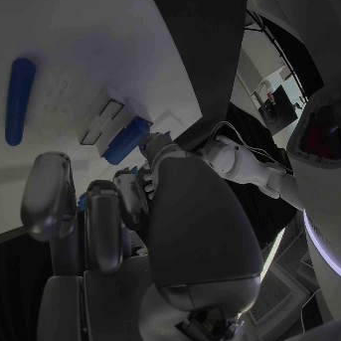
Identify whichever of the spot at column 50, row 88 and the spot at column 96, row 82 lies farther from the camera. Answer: the spot at column 96, row 82
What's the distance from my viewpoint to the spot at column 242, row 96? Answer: 135 cm, roughly.
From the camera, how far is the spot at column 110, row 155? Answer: Its depth is about 15 cm.
